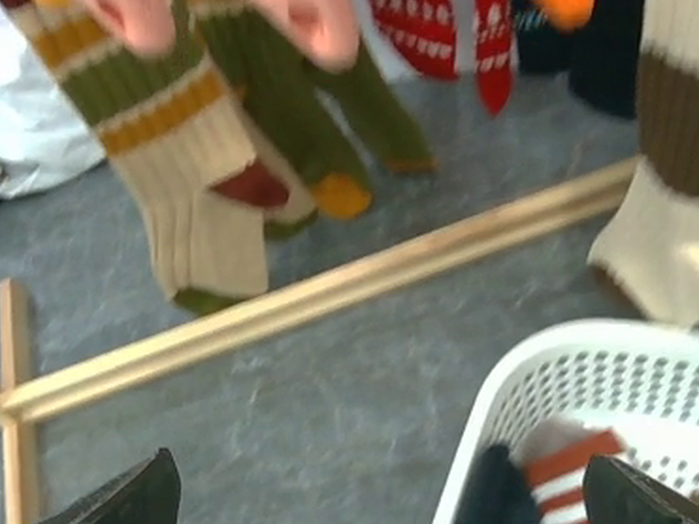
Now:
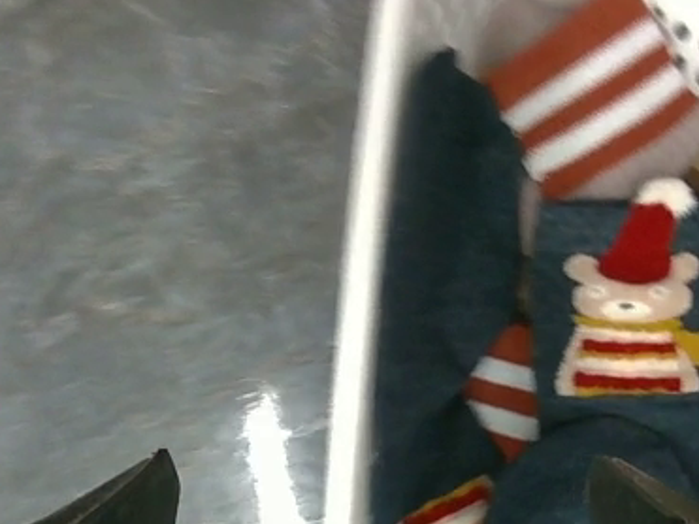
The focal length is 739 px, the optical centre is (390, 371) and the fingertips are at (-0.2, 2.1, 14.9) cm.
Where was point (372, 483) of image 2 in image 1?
out of view
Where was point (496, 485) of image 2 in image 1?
out of view
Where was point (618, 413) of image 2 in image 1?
out of view
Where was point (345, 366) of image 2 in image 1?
out of view
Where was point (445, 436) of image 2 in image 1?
out of view
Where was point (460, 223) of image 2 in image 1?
out of view
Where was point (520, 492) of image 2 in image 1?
out of view
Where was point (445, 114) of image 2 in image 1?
[498, 479]
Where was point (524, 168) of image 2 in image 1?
[539, 523]
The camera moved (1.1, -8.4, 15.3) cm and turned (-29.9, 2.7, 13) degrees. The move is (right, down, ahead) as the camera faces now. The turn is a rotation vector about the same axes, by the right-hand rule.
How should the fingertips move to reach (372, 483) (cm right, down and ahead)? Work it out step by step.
Same point in image 1: out of view, so can't triangulate
Depth ~ 24.7 cm
Right of the camera = (x - centre x) * depth / focal length = (372 - 390) * 24.7 / 739 = -0.6 cm
Down from the camera = (y - centre y) * depth / focal length = (483 - 371) * 24.7 / 739 = 3.7 cm
Offset = (right, down, depth) - fingertips = (-0.6, 3.7, 24.7) - (-0.2, 2.1, 14.9) = (-0.4, 1.6, 9.8) cm
Between the fingers? no
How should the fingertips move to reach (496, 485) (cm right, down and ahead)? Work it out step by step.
Same point in image 1: out of view, so can't triangulate
Depth ~ 27.6 cm
Right of the camera = (x - centre x) * depth / focal length = (496 - 390) * 27.6 / 739 = 4.0 cm
Down from the camera = (y - centre y) * depth / focal length = (485 - 371) * 27.6 / 739 = 4.3 cm
Offset = (right, down, depth) - fingertips = (4.0, 4.3, 27.6) - (-0.2, 2.1, 14.9) = (4.2, 2.2, 12.7) cm
Between the fingers? no
